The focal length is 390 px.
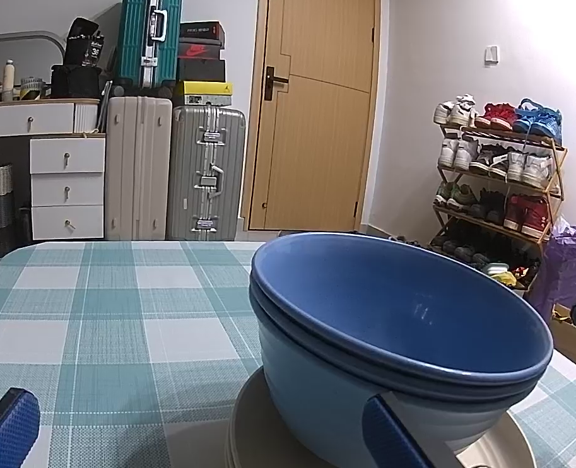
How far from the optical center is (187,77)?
1.936 metres

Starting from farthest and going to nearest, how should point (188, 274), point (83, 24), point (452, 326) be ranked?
point (83, 24)
point (188, 274)
point (452, 326)

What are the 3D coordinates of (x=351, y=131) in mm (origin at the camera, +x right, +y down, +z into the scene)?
(522, -804, 2955)

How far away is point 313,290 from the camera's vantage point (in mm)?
265

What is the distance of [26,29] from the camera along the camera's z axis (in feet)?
5.828

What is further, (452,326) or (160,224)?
(160,224)

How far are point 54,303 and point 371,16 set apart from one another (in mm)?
3236

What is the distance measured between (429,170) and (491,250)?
0.919 m

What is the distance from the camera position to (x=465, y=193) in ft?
6.839

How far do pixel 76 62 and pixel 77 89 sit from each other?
0.233m

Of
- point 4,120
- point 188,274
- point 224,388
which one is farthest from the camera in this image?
point 4,120

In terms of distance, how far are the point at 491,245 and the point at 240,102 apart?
5.977ft

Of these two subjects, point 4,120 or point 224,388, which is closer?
point 224,388

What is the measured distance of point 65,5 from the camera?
1.848 m

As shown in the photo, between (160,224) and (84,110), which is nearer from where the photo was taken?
(84,110)

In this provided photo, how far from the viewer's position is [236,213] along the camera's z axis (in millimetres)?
2088

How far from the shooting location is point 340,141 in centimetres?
293.7

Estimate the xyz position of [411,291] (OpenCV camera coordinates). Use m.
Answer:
(0.096, 0.041, 0.286)

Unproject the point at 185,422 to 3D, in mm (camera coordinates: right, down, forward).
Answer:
(-74, 143, 260)

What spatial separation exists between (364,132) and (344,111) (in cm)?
25.6

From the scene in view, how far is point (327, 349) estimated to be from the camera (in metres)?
0.153

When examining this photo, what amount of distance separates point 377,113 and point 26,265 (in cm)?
302.6

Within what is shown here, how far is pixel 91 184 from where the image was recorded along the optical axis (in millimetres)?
1746
